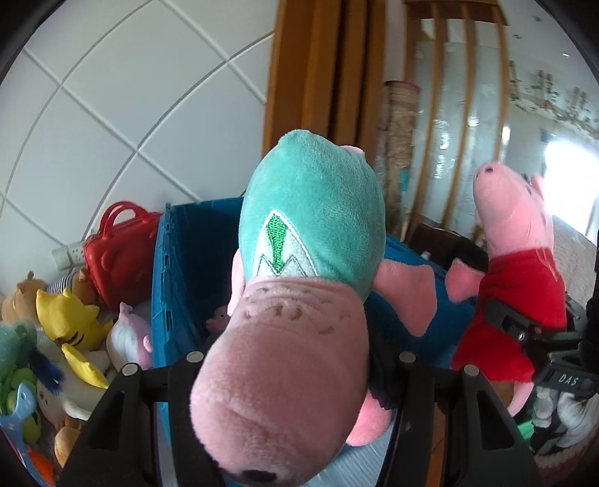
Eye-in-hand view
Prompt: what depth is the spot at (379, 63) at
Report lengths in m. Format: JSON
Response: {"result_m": 0.674}

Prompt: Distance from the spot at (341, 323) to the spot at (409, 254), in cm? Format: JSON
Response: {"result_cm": 34.1}

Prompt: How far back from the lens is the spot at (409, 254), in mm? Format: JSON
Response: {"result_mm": 370}

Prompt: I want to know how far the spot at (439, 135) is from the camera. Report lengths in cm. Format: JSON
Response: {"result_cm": 101.0}

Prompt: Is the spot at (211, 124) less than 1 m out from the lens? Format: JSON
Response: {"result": true}

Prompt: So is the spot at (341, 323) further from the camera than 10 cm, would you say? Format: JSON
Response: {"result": false}

